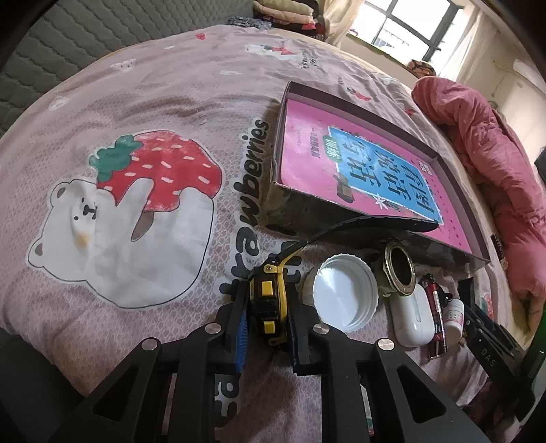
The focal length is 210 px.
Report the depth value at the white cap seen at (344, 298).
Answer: 12.6 cm.
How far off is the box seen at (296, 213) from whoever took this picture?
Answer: 13.2 cm.
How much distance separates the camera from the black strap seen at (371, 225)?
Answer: 12.7 cm.
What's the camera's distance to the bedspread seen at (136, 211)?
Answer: 11.8 cm.
